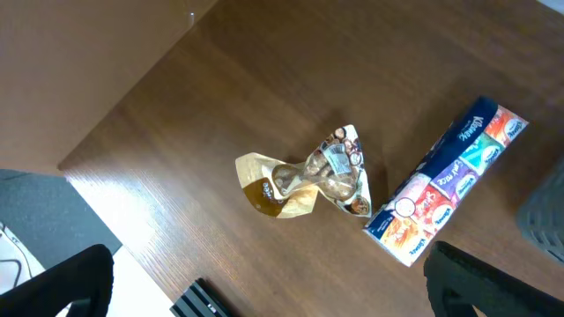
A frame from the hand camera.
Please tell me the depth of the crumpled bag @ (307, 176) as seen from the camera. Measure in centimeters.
44.6
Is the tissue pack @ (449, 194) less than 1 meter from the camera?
Yes
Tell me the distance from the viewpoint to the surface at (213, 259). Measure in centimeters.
47.9
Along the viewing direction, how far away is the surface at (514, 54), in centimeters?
48.7
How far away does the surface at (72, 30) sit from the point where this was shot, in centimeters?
41.3
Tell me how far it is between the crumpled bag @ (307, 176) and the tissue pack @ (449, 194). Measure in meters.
0.201
